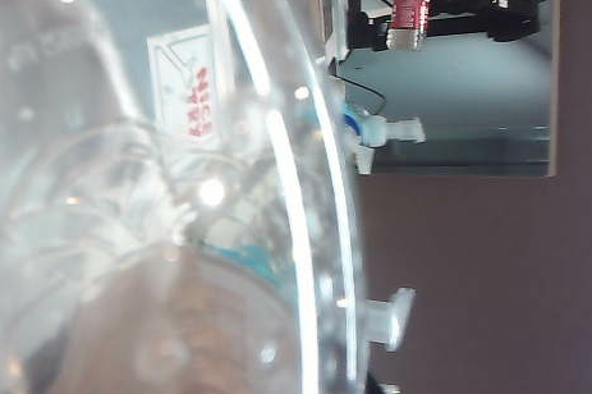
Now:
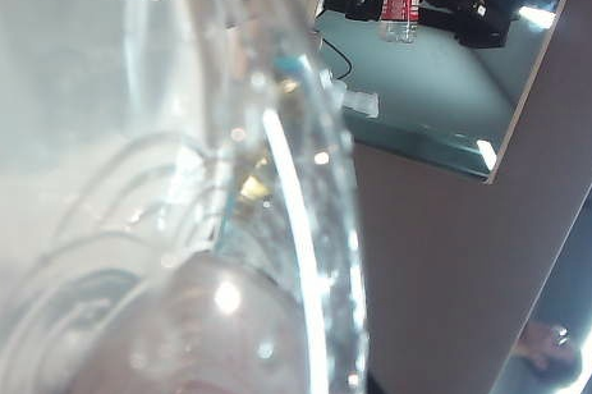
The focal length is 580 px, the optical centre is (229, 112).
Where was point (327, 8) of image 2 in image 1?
[352, 48]
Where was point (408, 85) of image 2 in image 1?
[457, 96]
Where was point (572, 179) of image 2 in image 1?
out of view
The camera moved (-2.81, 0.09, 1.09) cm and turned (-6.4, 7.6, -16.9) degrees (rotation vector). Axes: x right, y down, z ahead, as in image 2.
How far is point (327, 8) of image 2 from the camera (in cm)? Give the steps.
Match in image 1: (352, 48)
Lens distortion: small
With the camera's turn undone = (352, 48) rotated by (6.4, -7.6, 16.9) degrees = (298, 12)
Shift in x = 298 - 327 = -29 px
Pixels from centre = 298 - 229 = 69 px
Depth = (focal length × move right - pixels from centre × move ahead) / shift = (580 × (-2.81) - 69 × 1.09) / (-29) = (-1629.8 - 75.21) / (-29) = -1705.01 / (-29) = 58.8 cm
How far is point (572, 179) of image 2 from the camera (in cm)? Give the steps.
Match in image 1: out of view, so can't triangulate
Depth by eye ≈ 54.6 cm
